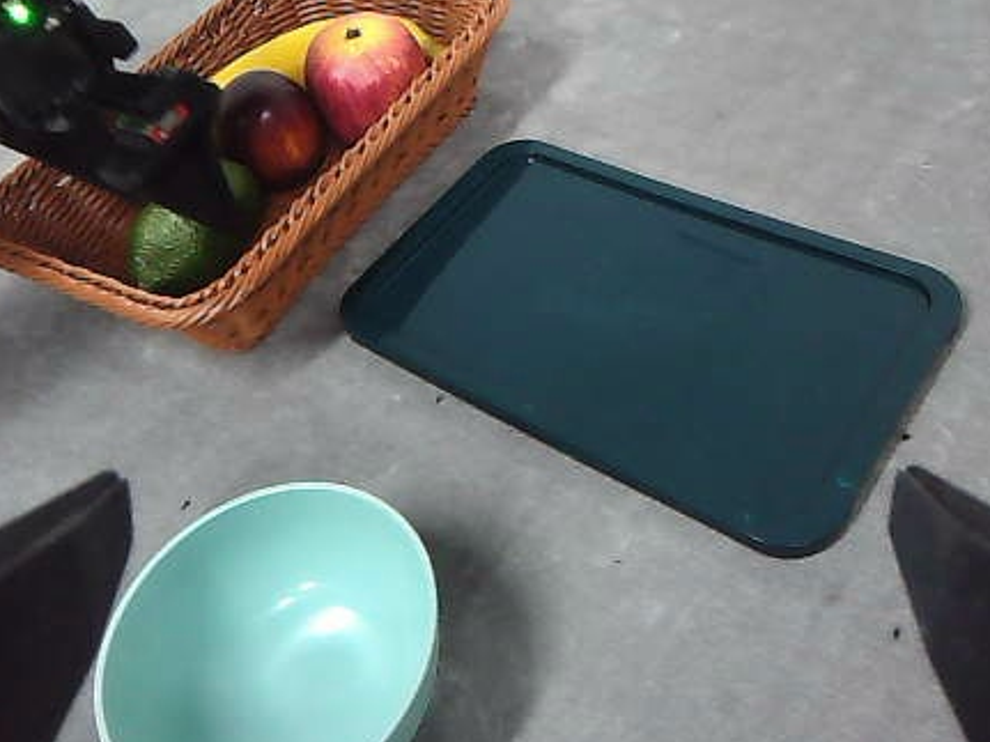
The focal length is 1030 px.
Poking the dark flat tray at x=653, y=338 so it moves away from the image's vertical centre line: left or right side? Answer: Left.
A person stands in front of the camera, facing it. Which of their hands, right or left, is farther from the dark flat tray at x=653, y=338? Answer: Right.
